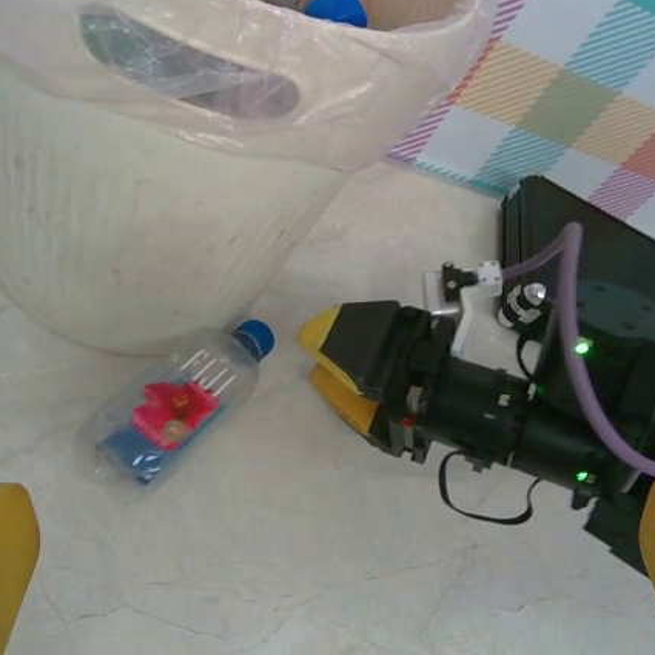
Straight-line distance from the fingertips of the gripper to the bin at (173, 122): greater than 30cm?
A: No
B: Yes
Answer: A
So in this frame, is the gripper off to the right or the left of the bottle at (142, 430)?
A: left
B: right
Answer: B
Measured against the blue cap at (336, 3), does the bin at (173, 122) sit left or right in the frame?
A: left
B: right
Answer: A
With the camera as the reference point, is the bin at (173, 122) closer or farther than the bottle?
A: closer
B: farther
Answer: A
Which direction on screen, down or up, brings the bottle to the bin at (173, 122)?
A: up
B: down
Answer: A
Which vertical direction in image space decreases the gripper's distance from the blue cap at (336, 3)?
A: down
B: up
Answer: B
